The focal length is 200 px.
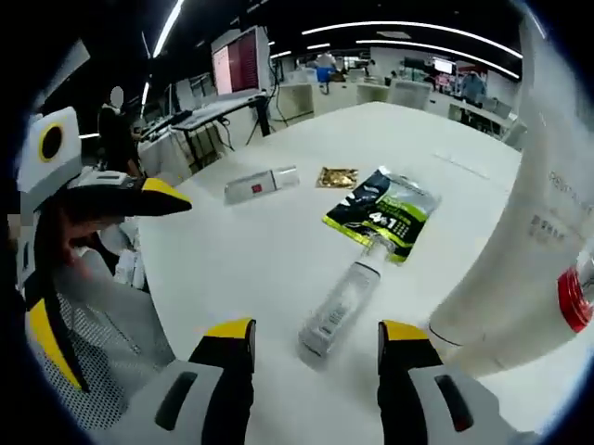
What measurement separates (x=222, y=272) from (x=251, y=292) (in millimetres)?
51

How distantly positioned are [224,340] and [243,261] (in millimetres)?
150

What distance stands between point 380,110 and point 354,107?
0.14 meters

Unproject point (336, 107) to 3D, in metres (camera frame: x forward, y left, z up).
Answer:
(2.321, -0.383, 1.743)

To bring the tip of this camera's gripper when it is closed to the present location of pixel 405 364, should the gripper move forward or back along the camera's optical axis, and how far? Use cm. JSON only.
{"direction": "back", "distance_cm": 6.8}

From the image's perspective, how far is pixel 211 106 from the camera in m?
0.56

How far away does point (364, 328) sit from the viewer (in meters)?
0.15

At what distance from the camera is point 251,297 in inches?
7.43

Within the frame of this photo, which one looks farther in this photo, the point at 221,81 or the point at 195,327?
the point at 221,81

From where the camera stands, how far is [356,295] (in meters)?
0.15

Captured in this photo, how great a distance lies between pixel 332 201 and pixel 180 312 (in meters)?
0.25

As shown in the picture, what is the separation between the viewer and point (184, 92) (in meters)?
3.08

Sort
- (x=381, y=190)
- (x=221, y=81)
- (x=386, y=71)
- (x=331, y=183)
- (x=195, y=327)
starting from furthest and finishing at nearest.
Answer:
1. (x=386, y=71)
2. (x=221, y=81)
3. (x=331, y=183)
4. (x=381, y=190)
5. (x=195, y=327)

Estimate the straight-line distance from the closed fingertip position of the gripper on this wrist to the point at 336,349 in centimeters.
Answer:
4.9

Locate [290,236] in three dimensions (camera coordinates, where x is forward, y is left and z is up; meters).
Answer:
(0.241, 0.023, -0.006)

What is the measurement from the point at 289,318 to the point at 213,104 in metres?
0.80

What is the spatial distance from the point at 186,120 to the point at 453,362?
85.7 cm

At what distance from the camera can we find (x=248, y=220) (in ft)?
0.90

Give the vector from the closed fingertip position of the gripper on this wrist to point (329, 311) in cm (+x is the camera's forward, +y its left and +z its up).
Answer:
(1.2, -0.4, -0.5)

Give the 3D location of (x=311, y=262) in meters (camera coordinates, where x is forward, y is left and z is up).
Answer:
(0.210, -0.003, -0.033)

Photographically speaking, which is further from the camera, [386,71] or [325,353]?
[386,71]

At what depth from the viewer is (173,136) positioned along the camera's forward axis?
1.18 meters

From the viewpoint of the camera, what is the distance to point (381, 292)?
0.17m

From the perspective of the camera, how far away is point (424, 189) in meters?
0.27

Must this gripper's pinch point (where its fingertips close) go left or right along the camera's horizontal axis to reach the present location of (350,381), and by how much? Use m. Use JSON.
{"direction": "right", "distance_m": 0.022}

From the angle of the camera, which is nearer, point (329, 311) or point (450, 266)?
point (329, 311)

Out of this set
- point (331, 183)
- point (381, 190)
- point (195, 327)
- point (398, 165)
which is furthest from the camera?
point (398, 165)
